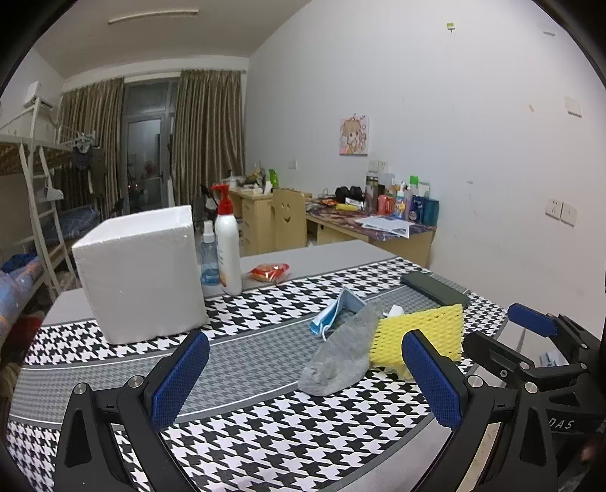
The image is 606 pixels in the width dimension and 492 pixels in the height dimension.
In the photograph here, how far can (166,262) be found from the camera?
0.254 meters

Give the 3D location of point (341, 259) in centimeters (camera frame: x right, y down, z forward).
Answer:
(9.7, -1.1, 60.8)

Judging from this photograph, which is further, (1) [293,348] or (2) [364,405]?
(1) [293,348]

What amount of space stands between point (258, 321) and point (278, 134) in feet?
8.673

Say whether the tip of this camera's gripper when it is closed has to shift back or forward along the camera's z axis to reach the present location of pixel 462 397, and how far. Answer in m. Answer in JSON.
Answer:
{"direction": "back", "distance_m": 0.074}

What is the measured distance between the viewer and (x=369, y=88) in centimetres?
125.3

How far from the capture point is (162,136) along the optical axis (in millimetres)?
2810

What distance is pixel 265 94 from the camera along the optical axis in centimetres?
254.3

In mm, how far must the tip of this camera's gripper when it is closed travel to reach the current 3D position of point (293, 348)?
189

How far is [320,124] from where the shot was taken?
1.785 meters

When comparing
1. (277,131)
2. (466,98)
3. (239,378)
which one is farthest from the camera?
(277,131)

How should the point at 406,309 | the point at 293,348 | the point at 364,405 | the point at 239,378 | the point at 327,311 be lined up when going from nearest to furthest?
1. the point at 364,405
2. the point at 239,378
3. the point at 293,348
4. the point at 327,311
5. the point at 406,309

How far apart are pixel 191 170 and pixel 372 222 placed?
320.7 centimetres

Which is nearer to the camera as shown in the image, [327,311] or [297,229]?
[327,311]

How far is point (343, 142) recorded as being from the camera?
159.9cm

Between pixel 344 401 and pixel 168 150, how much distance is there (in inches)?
159.10

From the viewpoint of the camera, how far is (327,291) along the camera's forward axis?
44.8 centimetres

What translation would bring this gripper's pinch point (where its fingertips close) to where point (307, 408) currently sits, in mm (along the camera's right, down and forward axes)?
(3, 119, 82)

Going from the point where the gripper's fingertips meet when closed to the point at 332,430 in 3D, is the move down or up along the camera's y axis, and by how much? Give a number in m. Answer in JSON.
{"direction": "down", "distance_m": 0.130}

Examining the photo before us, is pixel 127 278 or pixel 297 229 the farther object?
pixel 297 229

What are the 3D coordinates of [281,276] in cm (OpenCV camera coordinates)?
(-4.6, 2.5, 46.9)

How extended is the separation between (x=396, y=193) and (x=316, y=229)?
0.518m

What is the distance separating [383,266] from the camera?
0.573 meters

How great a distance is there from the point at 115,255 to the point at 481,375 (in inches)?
20.05

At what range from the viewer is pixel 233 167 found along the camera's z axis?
348.6 centimetres

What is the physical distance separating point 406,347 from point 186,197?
3.805m

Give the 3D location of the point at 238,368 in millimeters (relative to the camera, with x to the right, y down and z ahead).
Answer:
(-82, 130, 259)
